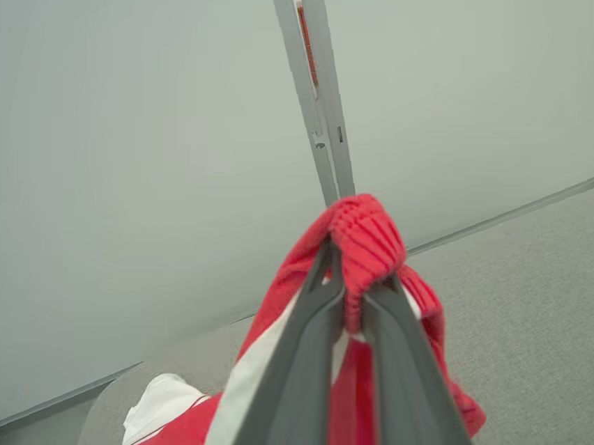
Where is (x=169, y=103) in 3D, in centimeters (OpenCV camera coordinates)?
(-21.3, -20.1, 60.5)

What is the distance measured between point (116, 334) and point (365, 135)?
0.740 m

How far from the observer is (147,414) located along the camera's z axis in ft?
1.432

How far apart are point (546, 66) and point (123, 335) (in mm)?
1196

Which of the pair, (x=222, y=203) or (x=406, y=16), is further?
(x=222, y=203)

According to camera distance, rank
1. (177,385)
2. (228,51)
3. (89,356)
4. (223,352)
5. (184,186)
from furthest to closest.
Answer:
(89,356) > (184,186) > (228,51) > (223,352) > (177,385)

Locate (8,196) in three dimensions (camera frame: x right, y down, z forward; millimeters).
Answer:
(-486, -44, 622)

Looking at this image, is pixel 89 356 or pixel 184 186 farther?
pixel 89 356

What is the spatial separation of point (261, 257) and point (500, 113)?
2.228 feet

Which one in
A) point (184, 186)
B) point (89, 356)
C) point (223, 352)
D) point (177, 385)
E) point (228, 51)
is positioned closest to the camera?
point (177, 385)

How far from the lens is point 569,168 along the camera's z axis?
0.947m

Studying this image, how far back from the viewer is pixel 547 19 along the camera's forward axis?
0.664 m

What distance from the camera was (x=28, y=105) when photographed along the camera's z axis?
557mm

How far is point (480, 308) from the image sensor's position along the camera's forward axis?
43.6cm

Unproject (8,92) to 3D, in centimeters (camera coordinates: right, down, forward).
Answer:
(-42.4, -19.3, 54.0)

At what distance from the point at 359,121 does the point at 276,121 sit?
0.174 metres

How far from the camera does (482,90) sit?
72.7 cm

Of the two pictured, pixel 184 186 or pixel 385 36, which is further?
pixel 184 186

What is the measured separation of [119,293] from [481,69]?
93.2cm

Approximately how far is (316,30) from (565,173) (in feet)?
2.940

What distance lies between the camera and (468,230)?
97.2 cm

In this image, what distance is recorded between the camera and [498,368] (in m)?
0.370

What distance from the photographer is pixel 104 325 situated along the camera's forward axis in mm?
830
